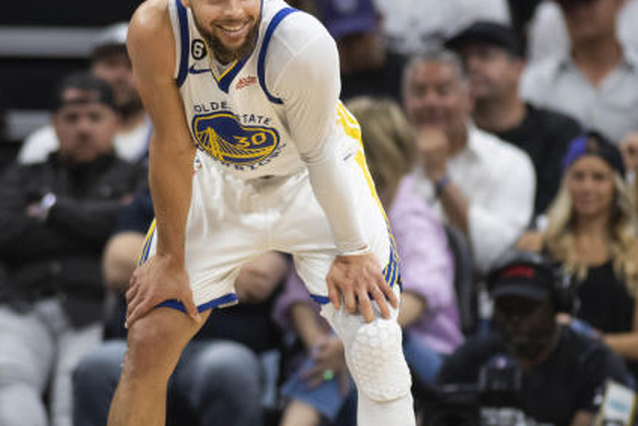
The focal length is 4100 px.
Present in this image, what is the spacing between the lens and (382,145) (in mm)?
16076

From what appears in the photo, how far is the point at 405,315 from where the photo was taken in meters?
16.0

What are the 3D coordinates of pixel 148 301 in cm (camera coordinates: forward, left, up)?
(1046, 44, -23)

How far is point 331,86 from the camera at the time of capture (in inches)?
399

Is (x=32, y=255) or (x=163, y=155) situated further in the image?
(x=32, y=255)

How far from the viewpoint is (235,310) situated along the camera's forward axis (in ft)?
53.9

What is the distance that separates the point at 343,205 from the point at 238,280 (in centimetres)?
594

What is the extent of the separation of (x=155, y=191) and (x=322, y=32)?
0.63 metres

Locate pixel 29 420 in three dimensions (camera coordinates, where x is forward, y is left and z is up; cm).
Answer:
(1676, 118, -85)

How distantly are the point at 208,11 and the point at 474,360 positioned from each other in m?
5.65

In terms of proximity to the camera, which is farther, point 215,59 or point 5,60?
point 5,60

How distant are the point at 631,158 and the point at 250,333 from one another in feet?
7.57

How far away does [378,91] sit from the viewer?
18.8m

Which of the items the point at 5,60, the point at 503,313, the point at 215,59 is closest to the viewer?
the point at 215,59

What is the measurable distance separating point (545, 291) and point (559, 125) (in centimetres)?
331

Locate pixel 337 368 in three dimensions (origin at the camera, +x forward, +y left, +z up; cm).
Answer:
(1585, -7, -60)

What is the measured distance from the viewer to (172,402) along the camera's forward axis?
1615cm

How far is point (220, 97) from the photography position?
1026 centimetres

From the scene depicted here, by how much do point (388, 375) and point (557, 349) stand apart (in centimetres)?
497

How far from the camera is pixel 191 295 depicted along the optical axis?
34.5ft

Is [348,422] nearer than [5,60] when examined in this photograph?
Yes

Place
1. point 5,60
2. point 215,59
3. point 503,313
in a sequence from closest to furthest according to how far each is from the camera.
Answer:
point 215,59 < point 503,313 < point 5,60

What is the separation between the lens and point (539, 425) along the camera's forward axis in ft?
50.3
